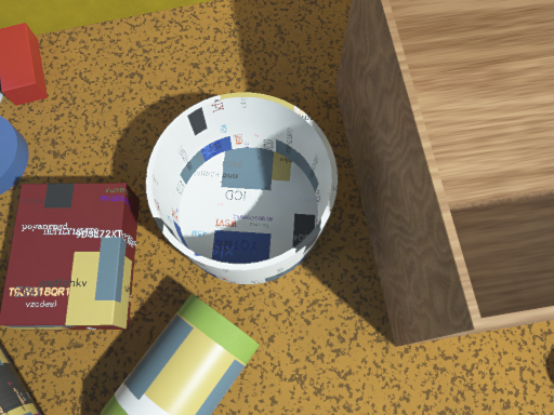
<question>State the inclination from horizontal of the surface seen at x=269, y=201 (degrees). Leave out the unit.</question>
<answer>0</answer>
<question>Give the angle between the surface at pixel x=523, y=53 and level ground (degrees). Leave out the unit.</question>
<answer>90</answer>
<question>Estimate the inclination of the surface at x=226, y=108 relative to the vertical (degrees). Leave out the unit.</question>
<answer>2</answer>
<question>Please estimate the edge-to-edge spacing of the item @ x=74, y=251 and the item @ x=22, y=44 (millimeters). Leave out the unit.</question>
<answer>92</answer>
